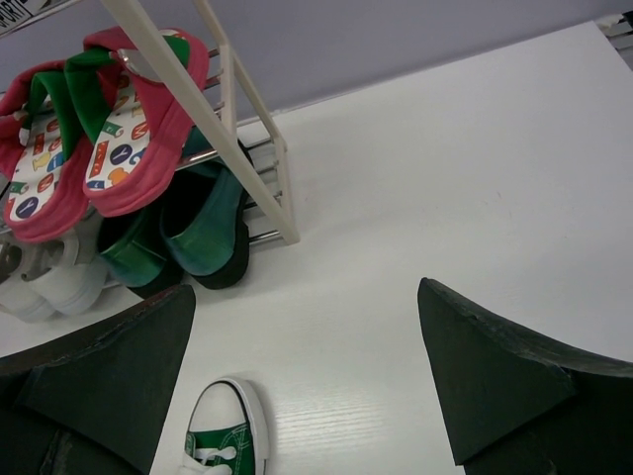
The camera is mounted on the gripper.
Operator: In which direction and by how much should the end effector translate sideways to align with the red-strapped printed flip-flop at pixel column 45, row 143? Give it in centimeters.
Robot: Left 28.7 cm.
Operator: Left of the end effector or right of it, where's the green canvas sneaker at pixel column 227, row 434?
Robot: Left.
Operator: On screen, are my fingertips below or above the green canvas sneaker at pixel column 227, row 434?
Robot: Above.
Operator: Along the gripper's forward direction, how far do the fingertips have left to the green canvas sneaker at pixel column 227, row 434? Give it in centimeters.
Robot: 2.1 cm.
